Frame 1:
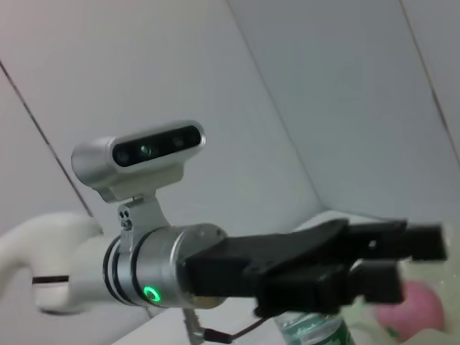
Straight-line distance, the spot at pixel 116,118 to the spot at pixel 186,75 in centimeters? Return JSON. {"value_cm": 14.2}
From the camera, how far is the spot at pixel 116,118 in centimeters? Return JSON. {"value_cm": 91.4}
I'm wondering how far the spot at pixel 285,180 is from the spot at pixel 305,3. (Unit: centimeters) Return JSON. {"value_cm": 36.1}
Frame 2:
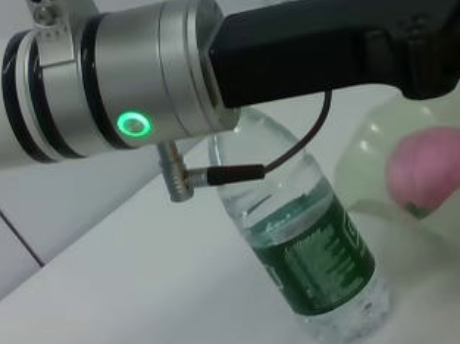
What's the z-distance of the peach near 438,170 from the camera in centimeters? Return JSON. {"value_cm": 55.1}
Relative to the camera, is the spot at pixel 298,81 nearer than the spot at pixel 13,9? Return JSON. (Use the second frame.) {"value": true}
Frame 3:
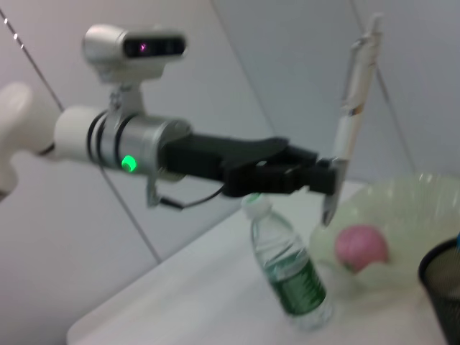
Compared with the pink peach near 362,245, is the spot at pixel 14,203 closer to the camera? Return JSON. {"value": false}
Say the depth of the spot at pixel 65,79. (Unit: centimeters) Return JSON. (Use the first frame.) {"value_cm": 88.4}
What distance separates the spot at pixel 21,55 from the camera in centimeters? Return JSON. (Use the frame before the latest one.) {"value_cm": 39.6}
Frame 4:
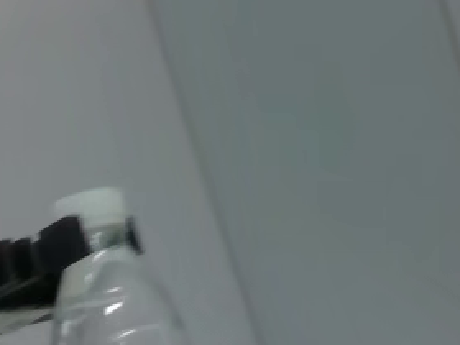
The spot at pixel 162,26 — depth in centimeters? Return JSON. {"value_cm": 101.4}
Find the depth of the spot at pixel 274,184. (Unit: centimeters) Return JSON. {"value_cm": 91.9}
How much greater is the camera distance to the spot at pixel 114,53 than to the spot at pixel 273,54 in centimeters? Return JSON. {"value_cm": 13.8}
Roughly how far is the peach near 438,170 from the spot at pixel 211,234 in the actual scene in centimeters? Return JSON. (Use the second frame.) {"value_cm": 27.7}
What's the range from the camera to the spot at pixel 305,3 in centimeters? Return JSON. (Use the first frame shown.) {"value_cm": 77.3}
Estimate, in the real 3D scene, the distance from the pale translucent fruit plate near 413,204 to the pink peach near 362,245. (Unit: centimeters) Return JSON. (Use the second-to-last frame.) {"value_cm": 13.2}
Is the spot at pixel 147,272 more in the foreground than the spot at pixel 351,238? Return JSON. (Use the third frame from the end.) {"value": false}
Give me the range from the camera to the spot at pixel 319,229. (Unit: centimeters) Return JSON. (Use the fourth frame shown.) {"value_cm": 87.7}
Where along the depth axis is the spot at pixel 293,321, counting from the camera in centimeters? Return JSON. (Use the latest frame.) {"value_cm": 96.7}
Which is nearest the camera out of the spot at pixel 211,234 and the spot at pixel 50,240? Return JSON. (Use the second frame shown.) {"value": "spot at pixel 211,234"}
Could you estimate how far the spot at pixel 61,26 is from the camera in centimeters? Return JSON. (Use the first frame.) {"value_cm": 87.9}
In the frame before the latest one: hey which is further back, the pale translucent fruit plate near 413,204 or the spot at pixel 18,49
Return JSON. {"value": "spot at pixel 18,49"}
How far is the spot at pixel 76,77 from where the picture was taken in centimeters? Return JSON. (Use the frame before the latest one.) {"value_cm": 85.6}
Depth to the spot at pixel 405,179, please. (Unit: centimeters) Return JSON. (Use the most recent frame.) {"value_cm": 75.4}
